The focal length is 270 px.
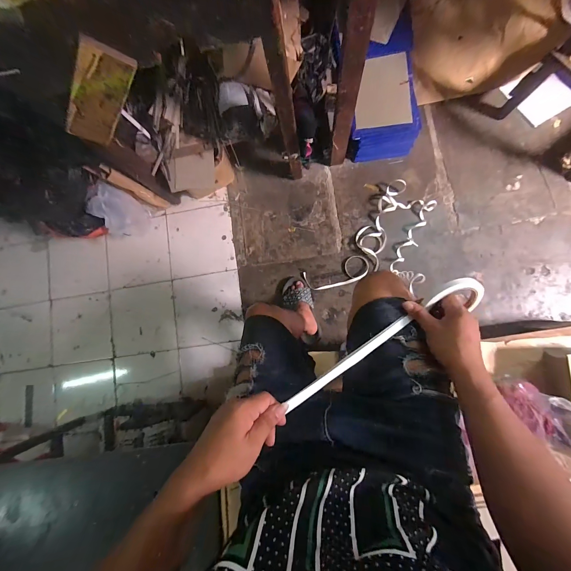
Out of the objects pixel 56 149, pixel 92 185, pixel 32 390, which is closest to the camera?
pixel 56 149

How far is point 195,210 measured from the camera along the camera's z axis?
3.851ft

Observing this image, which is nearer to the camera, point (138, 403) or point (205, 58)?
point (205, 58)

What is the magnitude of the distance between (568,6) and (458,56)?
1.379 ft

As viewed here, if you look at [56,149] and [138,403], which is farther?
[138,403]

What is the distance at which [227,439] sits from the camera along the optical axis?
29.1 centimetres

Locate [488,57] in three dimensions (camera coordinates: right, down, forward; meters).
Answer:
(0.800, -0.899, 1.049)

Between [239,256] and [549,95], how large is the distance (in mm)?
1324

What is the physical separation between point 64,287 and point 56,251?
0.175 metres

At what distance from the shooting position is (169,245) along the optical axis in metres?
1.180

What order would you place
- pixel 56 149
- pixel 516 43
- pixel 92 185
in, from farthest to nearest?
1. pixel 516 43
2. pixel 92 185
3. pixel 56 149

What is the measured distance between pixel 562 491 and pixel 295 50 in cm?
110.6

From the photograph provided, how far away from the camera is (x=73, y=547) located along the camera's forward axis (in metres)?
0.642

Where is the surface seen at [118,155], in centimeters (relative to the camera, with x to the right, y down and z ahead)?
(-54.3, -42.1, 86.3)

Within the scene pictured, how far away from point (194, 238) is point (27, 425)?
115.9 centimetres

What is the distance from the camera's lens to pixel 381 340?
1.295ft

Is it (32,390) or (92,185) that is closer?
(92,185)

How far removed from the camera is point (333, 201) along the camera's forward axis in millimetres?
1098

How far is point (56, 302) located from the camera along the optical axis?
1.195m

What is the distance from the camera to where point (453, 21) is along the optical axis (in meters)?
1.073

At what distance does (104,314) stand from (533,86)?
6.007ft

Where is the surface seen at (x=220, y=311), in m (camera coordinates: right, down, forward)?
(-0.273, 0.110, 1.116)

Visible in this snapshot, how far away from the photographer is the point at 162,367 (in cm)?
112.9
